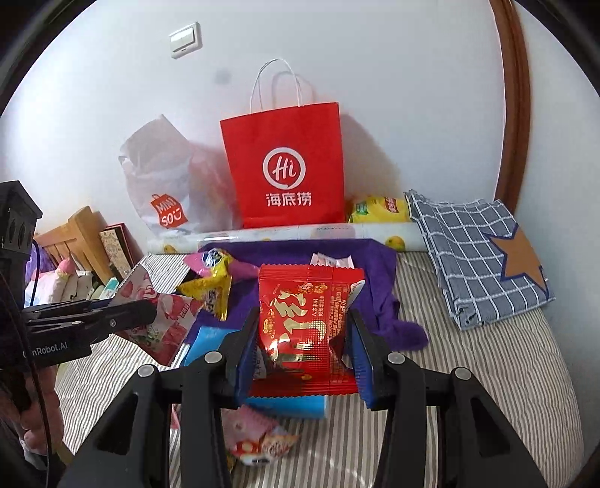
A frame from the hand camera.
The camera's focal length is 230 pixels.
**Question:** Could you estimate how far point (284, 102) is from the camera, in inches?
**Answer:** The depth is 16.9 inches.

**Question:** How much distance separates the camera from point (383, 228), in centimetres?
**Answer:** 42.5 centimetres or so.

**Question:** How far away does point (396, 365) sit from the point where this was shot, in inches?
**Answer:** The depth is 2.8 inches.

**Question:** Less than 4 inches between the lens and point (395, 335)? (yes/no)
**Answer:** No

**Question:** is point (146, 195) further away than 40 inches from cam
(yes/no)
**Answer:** No

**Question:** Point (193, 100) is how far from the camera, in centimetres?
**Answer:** About 42.7 centimetres from the camera.

